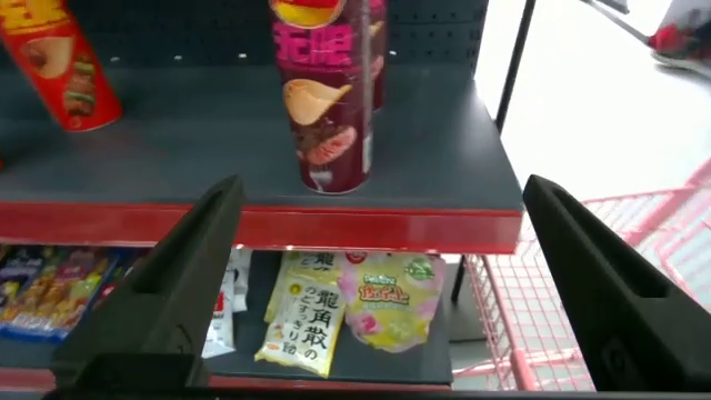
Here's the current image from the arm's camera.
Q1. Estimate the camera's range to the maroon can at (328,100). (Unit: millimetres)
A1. Roughly 256 mm

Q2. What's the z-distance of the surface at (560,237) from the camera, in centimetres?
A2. Roughly 10.4 cm

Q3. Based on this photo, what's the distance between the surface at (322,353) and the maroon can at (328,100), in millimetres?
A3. Roughly 494 mm

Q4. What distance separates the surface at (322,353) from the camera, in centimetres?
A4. Roughly 62.3 cm

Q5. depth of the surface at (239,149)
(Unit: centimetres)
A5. Roughly 38.2 cm

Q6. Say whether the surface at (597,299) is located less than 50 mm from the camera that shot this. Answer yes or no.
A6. No

